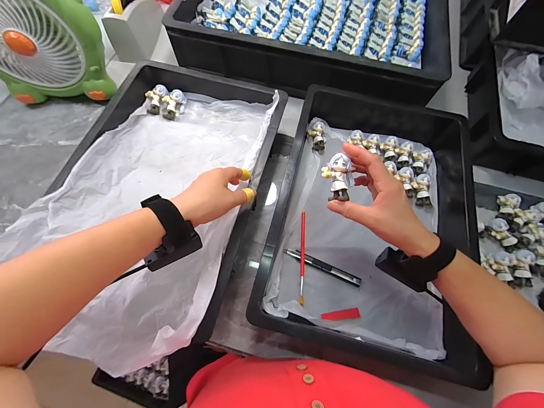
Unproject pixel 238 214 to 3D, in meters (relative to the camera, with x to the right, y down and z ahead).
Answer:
(-0.051, 0.016, 0.372)

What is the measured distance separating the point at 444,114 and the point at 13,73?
0.850m

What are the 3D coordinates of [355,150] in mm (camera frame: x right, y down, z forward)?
(105, -68, 309)

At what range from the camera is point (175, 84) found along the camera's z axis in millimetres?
520

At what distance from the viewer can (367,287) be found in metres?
0.417

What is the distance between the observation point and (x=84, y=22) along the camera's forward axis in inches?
17.33

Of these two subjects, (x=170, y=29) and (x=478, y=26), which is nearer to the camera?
(x=170, y=29)

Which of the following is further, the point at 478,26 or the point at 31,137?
the point at 478,26

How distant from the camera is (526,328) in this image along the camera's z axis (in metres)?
0.259

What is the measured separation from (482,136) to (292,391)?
0.550 metres

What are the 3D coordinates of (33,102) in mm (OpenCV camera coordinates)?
(-525, -224, 543)

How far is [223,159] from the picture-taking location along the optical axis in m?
0.464

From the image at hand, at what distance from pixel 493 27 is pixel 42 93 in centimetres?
94.0

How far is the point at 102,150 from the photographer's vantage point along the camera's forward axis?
427 millimetres

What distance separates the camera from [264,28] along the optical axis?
0.567m

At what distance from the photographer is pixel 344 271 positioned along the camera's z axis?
0.423 m

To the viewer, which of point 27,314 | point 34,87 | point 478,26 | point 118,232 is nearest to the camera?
point 27,314

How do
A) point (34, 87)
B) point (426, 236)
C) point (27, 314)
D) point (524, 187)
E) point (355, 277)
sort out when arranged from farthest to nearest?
point (34, 87) > point (524, 187) > point (355, 277) > point (426, 236) > point (27, 314)

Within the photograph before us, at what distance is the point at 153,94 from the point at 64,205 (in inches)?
11.02

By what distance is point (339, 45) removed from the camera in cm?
55.3

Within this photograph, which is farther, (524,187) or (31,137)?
(31,137)

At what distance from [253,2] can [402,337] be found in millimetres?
783

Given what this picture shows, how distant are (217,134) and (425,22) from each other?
1.830 ft
